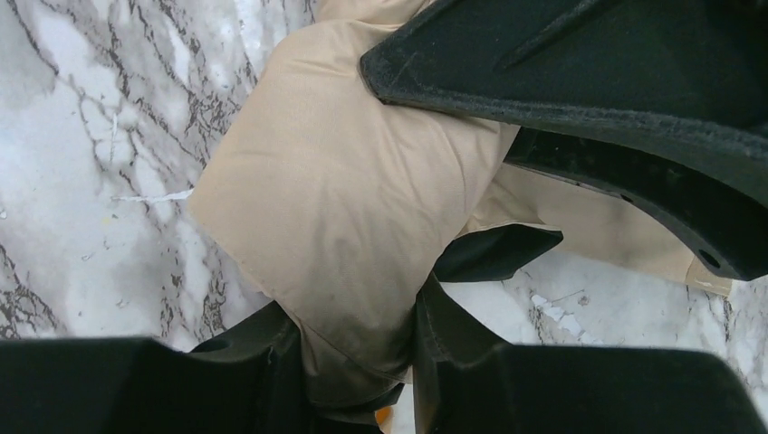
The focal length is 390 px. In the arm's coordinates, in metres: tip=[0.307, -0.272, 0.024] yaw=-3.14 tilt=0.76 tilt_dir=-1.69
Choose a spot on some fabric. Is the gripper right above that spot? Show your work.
Fabric: pixel (345, 185)
Going straight down, the gripper lands at: (366, 264)
Error right in the image: about -0.009 m
Error up in the image: about 0.033 m
Image right, in the arm's axes = (cos(yaw), sin(yaw)) = (cos(-3.14), sin(-3.14)) = (-1.000, -0.002)
Image up, in the arm's axes = (-sin(yaw), cos(yaw)) = (0.002, -1.000)
Move = error right * image right + error up * image up = -0.009 * (-1.000, -0.002) + 0.033 * (0.002, -1.000) = (0.009, -0.033) m
Target = tip + move = (0.307, -0.272) + (0.009, -0.033) = (0.316, -0.305) m
Distance to move = sqrt(0.009^2 + (-0.033)^2) = 0.034 m
Lined up (within 0.02 m)? 0.034 >= 0.02, so no
